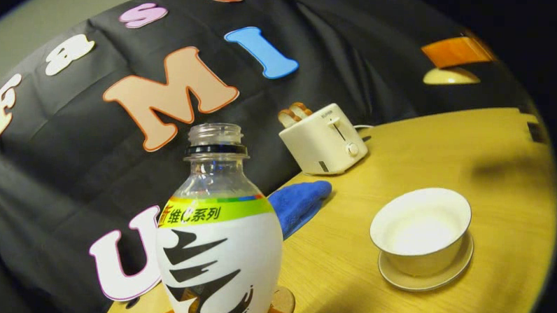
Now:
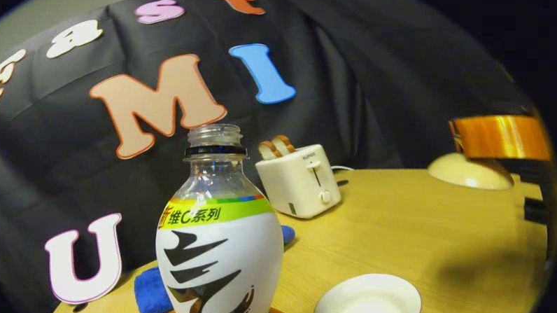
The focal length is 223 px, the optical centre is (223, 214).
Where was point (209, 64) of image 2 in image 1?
[209, 53]
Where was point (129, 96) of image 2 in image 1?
[142, 94]
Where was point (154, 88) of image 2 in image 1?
[165, 82]
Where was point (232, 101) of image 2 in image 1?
[242, 82]
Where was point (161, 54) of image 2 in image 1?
[161, 51]
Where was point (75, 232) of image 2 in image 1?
[117, 232]
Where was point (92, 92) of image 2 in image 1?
[105, 97]
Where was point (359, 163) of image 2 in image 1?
[377, 119]
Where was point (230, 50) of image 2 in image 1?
[225, 37]
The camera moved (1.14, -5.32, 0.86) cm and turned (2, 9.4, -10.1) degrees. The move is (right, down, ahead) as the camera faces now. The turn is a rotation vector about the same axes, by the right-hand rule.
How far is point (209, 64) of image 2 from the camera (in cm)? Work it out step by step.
Match in image 1: (209, 53)
Lens distortion: too large to triangulate
Depth ≈ 61.1 cm
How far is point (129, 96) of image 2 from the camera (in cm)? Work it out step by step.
Match in image 1: (142, 94)
Lens distortion: too large to triangulate
Depth ≈ 55.8 cm
